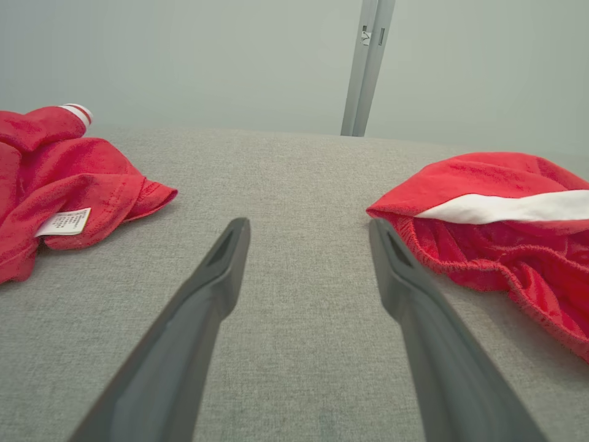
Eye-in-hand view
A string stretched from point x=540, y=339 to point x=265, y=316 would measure 7.3 in.
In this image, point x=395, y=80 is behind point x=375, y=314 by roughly 19.1 in.
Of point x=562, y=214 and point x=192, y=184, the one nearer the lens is point x=562, y=214.
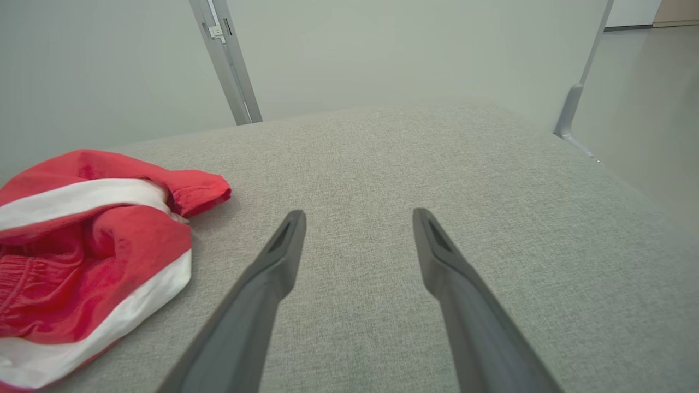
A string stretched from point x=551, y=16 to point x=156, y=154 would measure 36.8 in.
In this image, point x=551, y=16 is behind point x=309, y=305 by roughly 18.9 in.
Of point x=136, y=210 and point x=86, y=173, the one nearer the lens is point x=136, y=210.
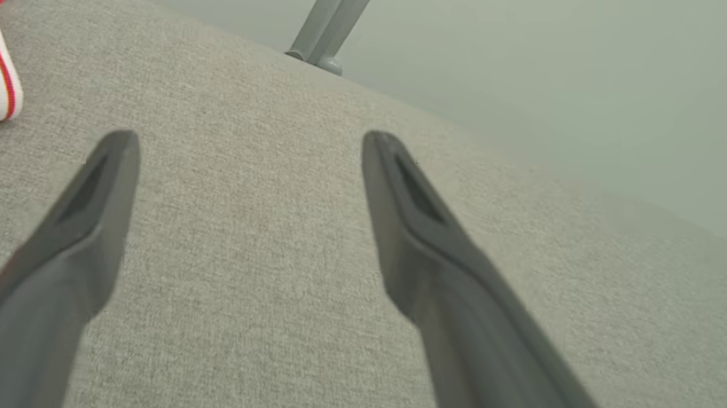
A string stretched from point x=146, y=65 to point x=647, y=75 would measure 30.5 in.
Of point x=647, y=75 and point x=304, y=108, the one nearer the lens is point x=304, y=108.
